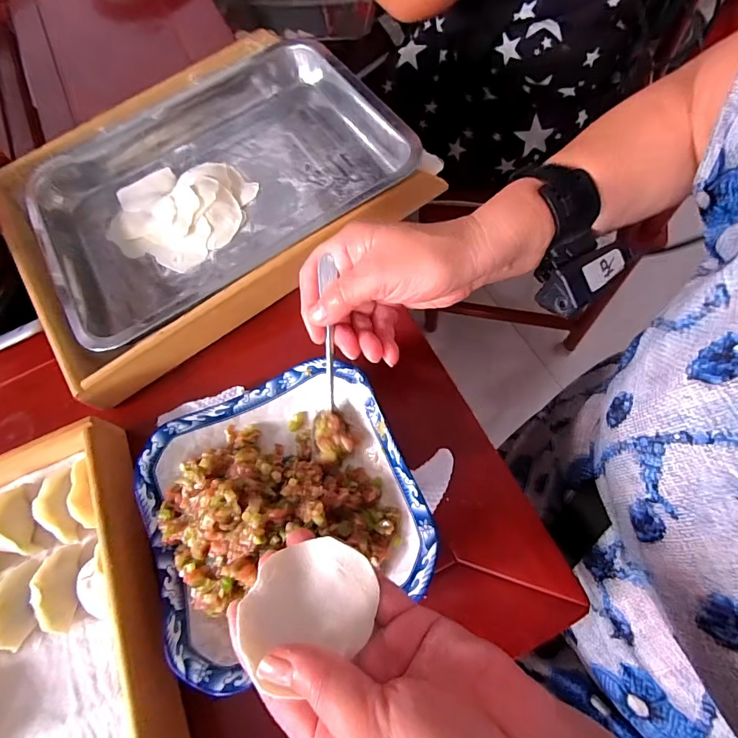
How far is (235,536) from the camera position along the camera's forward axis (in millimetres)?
271

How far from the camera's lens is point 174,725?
263 millimetres

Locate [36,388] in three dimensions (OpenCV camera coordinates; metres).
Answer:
(-0.300, 0.018, 0.397)

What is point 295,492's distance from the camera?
0.290 m

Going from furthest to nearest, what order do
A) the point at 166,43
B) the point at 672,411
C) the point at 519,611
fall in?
1. the point at 166,43
2. the point at 519,611
3. the point at 672,411

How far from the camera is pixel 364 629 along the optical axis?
20.4 cm

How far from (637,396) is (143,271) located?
0.436 m

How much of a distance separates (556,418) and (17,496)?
1.566 ft

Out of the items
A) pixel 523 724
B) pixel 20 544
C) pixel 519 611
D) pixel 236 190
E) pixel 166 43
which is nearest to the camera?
pixel 523 724

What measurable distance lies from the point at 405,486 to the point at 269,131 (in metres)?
0.421

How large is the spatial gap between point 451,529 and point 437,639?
11.5 centimetres

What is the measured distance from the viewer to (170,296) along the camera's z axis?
0.417m

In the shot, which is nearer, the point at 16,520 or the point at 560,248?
the point at 560,248

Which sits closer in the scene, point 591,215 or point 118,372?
point 591,215

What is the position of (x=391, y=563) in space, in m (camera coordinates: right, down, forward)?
(0.015, 0.128, 0.276)

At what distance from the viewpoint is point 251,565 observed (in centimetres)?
26.1

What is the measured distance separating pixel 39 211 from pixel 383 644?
500 millimetres

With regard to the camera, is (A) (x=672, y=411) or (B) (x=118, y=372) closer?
(A) (x=672, y=411)

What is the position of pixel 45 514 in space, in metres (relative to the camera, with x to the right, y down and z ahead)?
(-0.233, 0.106, 0.315)

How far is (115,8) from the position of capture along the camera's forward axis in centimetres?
67.2

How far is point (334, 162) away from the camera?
452mm

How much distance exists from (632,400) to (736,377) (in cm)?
5.7

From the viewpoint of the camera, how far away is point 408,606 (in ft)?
0.692
